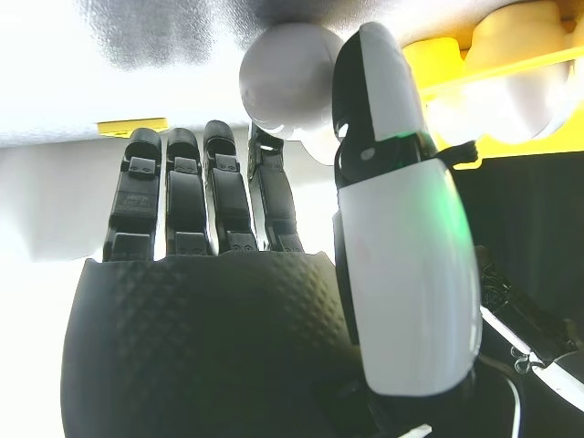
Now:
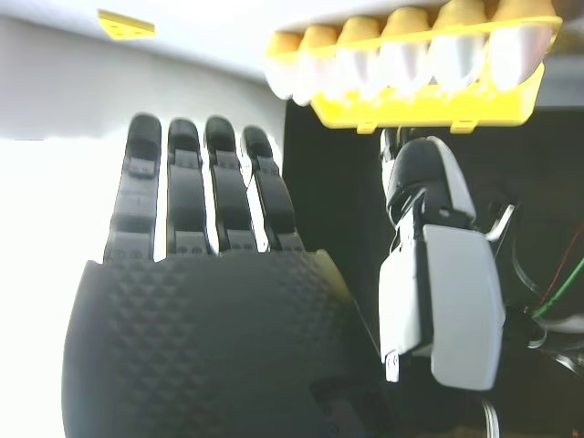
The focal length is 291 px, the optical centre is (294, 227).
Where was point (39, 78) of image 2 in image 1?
[81, 194]
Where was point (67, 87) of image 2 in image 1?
[107, 195]
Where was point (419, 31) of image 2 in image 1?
[543, 41]
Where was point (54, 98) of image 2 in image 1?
[96, 209]
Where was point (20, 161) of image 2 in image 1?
[74, 280]
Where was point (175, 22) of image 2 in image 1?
[177, 109]
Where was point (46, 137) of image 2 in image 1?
[93, 251]
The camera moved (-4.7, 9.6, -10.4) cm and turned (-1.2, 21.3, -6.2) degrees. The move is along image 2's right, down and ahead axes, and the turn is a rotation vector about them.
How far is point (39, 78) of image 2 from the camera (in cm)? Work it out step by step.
Same point in image 1: (81, 194)
Lens distortion: too large to triangulate
Depth: about 31.8 cm
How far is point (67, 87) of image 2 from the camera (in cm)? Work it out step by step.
Same point in image 1: (107, 195)
Lens distortion: too large to triangulate
Depth: about 33.6 cm
